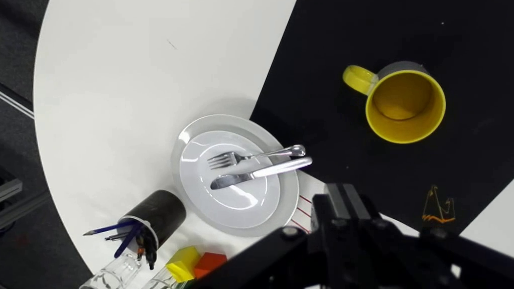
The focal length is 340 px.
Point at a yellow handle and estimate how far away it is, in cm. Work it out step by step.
Pixel: (359, 77)
Opposite edges: (344, 71), (373, 85)
Apparent span = sqrt((373 - 344)^2 + (85 - 71)^2) = 32 px
Actual span ≈ 4.1 cm
Distance from the camera = focal length * actual span / apparent span = 340 * 4.1 / 32 = 43.6 cm
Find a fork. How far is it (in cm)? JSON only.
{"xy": [227, 159], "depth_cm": 57.6}
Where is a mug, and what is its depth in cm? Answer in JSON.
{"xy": [403, 91], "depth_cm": 45.3}
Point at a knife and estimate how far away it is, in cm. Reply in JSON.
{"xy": [227, 180], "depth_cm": 59.4}
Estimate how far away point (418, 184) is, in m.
0.507
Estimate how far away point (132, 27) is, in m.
0.547
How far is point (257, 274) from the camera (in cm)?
10.0
